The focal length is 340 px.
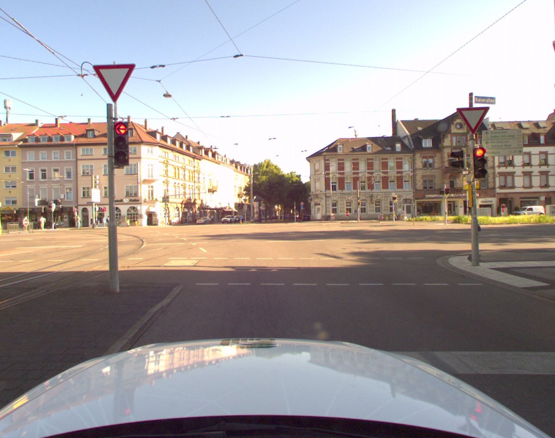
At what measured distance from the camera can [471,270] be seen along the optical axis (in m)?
8.98

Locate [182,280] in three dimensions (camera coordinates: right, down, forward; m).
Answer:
(-2.13, 1.33, 7.24)

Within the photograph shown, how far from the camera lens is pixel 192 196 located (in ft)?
233

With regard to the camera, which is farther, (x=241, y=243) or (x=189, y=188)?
(x=189, y=188)

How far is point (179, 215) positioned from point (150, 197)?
10.1 metres

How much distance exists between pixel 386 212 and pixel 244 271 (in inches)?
2151

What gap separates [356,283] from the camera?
23.9 ft

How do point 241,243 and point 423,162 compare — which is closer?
point 241,243

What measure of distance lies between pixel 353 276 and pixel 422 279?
1.43 meters

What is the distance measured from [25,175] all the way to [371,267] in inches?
2554

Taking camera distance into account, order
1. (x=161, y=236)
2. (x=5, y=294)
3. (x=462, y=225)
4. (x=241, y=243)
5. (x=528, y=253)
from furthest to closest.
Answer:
(x=462, y=225), (x=161, y=236), (x=241, y=243), (x=528, y=253), (x=5, y=294)

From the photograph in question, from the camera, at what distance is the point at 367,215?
194 ft

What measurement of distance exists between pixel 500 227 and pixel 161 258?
24.9 m

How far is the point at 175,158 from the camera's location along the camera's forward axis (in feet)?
211

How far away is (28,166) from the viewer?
53830 millimetres

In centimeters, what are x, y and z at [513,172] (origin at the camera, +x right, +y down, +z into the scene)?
(3956, -782, 6133)

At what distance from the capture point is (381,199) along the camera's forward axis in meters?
59.7

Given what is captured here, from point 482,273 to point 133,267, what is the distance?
8.71 metres

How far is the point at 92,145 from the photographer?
54.5 metres

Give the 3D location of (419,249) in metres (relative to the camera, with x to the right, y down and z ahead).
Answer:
(5.32, 1.13, 13.56)

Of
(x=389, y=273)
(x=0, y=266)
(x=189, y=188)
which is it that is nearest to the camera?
(x=389, y=273)

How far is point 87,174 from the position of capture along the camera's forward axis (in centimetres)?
5504

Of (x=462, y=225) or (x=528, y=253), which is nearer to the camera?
(x=528, y=253)
